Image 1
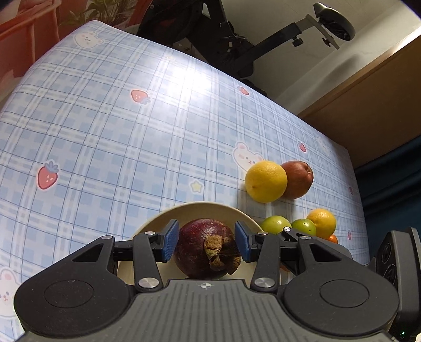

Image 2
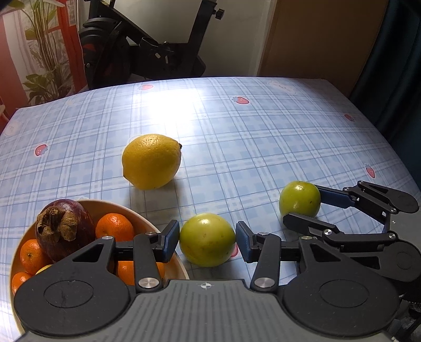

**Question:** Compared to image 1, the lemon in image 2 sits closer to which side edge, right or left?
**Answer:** Left.

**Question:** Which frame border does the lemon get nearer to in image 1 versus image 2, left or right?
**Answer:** Right.

